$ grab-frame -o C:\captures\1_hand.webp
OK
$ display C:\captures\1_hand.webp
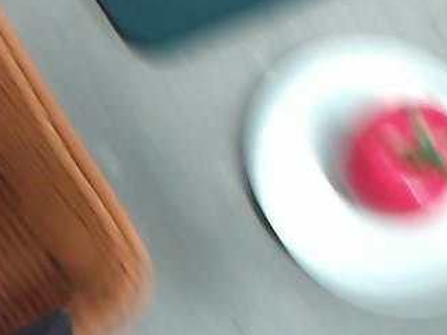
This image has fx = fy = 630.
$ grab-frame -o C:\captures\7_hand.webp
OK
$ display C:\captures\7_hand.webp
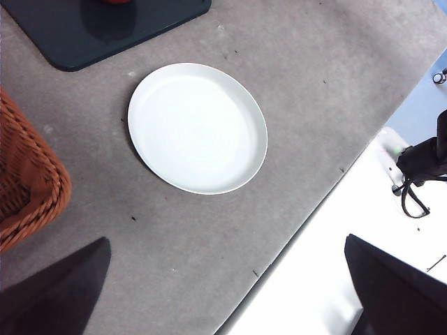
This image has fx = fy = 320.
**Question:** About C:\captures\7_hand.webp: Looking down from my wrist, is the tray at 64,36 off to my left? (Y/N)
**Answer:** Y

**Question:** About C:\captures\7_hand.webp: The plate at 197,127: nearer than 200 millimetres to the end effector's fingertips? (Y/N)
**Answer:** N

